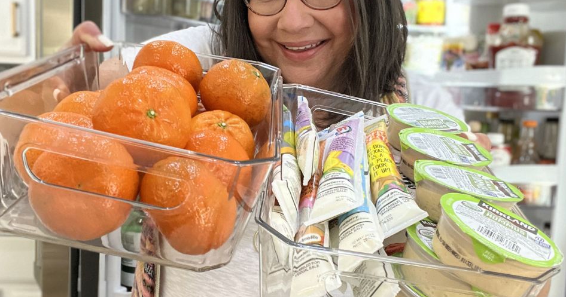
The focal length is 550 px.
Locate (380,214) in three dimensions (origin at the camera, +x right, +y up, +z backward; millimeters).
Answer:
(83, -57, -467)

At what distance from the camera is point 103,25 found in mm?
1469

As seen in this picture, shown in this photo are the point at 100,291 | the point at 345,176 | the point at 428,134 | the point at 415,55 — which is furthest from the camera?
the point at 415,55

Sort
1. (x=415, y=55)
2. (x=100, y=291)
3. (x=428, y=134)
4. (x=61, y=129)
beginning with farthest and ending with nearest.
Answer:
(x=415, y=55), (x=100, y=291), (x=428, y=134), (x=61, y=129)

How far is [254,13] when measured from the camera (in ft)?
3.14

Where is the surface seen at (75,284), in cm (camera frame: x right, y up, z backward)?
(-59, -38, -151)

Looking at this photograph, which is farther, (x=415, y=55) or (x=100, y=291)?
(x=415, y=55)

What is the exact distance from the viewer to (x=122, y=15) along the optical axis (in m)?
1.55

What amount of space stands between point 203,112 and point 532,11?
1645mm

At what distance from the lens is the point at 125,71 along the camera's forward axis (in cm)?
66

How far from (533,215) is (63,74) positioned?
5.13 ft

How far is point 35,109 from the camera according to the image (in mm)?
525

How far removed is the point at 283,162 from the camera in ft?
1.65

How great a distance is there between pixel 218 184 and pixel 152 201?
5cm

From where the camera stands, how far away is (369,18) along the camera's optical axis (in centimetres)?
99

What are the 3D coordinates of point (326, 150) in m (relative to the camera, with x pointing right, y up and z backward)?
(0.04, 0.00, -0.54)

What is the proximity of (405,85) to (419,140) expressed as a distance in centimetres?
59

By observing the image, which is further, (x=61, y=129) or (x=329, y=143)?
(x=329, y=143)

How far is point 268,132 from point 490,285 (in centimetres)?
23

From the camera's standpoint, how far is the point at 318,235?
1.44 ft

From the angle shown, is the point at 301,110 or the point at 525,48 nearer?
the point at 301,110

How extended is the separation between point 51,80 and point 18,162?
0.19m

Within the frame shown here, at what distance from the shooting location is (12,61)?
202 cm
